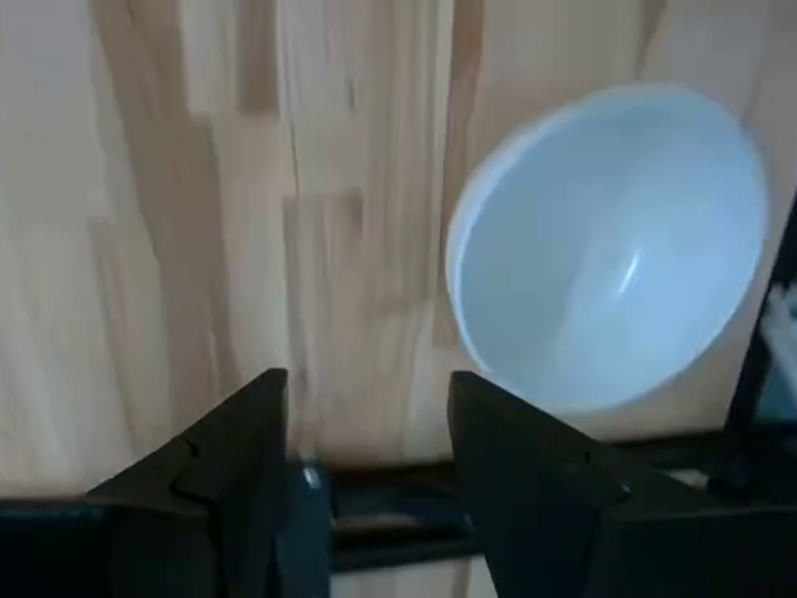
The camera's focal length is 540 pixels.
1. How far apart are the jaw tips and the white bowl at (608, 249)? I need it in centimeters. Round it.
The Euclidean distance from the gripper fingertips to the white bowl at (608, 249) is 26 cm.
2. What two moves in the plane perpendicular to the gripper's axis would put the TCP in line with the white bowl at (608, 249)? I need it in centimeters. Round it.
The alignment correction needed for the white bowl at (608, 249) in the gripper's frame is 15 cm right and 2 cm down.
